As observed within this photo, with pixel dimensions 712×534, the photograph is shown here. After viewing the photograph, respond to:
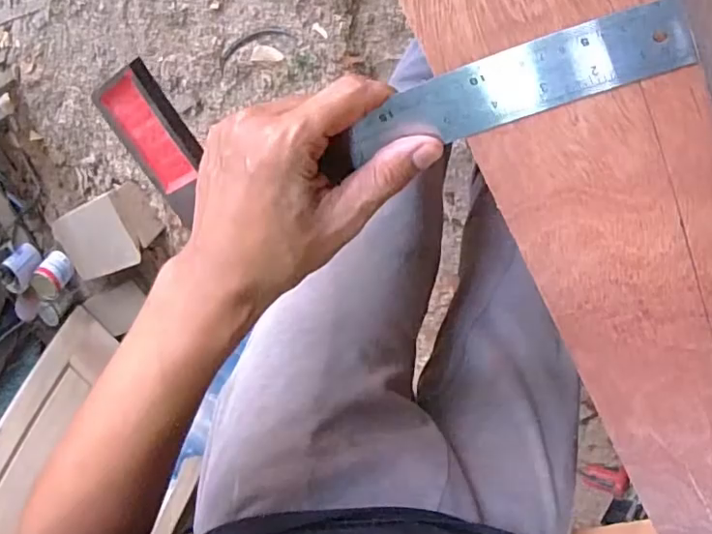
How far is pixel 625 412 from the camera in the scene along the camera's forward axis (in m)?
0.369

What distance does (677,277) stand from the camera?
0.295 m

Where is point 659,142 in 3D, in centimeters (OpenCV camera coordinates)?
(14.4, -6.1, 25.4)

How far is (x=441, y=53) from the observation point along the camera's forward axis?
264mm

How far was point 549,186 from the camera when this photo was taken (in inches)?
11.34

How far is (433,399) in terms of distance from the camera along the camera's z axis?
0.613 meters

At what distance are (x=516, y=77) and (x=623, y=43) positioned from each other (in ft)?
0.172

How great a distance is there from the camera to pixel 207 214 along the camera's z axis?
0.298 metres

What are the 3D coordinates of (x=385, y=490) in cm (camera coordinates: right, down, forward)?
(1.7, 17.7, 45.1)

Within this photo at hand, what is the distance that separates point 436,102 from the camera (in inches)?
10.93

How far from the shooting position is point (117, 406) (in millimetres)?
302

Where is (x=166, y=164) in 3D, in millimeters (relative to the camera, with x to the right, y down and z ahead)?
(-114, -58, 335)

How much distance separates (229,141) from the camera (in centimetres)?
28.1
